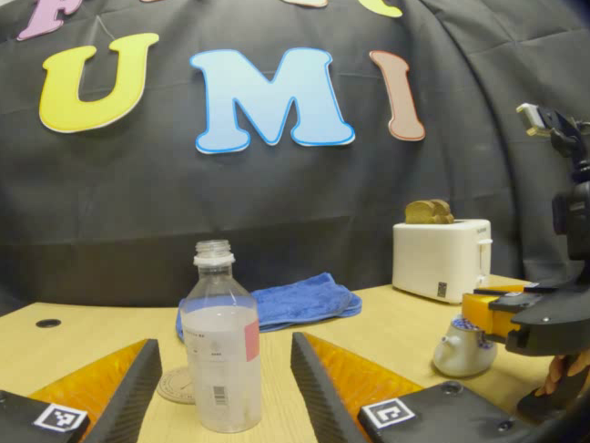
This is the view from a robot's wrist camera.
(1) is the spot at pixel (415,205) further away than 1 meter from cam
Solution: Nope
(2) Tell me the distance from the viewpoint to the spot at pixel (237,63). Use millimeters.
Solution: About 625 millimeters
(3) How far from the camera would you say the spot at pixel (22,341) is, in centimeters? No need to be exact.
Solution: About 32 centimeters
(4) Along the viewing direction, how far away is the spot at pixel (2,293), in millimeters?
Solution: About 483 millimeters
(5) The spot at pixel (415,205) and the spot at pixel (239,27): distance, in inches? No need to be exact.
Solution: About 28 inches
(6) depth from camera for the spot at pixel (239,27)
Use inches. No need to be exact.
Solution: About 25 inches
